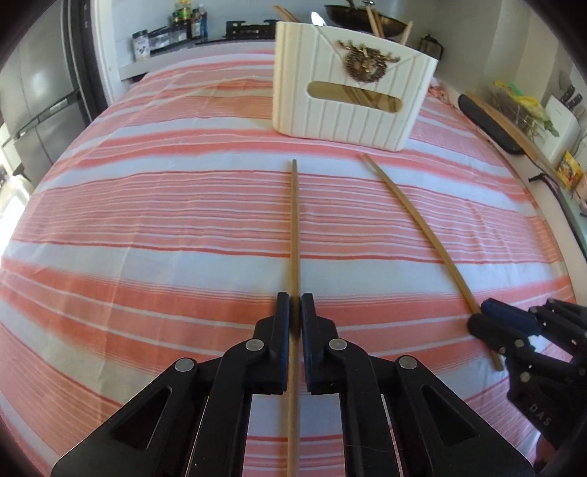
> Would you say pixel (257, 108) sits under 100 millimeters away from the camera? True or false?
false
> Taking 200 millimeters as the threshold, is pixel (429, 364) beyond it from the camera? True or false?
false
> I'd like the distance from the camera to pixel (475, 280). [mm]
approx. 142 millimeters
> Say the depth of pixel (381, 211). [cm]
approx. 17 centimeters
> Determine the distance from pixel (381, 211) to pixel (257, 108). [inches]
approx. 8 inches
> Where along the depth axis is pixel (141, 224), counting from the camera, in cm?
approx. 15 centimeters
